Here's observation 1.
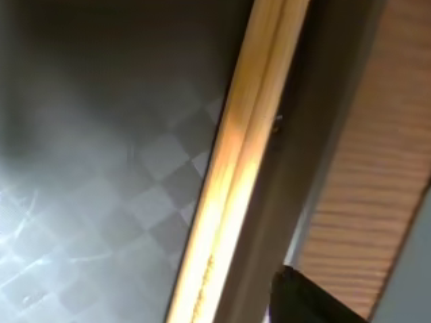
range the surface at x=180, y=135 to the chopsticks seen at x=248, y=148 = 2 cm.
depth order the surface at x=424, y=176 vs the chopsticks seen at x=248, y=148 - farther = The surface at x=424, y=176.
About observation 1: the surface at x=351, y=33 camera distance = 14 cm.
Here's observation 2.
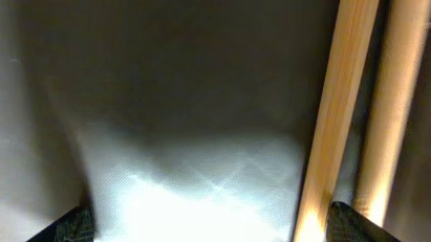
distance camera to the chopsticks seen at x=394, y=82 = 8 cm.
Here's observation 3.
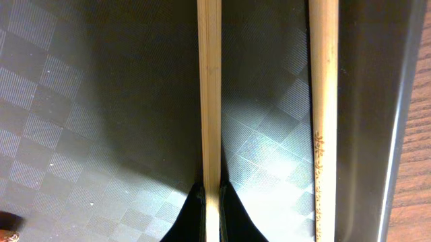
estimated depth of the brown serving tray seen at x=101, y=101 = 8 cm.
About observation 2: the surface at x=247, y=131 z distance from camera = 9 cm.
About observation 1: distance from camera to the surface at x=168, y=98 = 13 cm.
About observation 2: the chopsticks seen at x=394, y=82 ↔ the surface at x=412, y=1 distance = 2 cm.
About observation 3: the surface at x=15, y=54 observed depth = 7 cm.
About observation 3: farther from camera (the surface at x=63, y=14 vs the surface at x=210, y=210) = The surface at x=210, y=210.
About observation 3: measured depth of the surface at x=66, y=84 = 8 cm.
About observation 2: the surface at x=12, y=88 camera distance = 8 cm.
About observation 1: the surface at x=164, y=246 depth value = 14 cm.
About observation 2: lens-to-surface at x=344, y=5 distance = 8 cm.
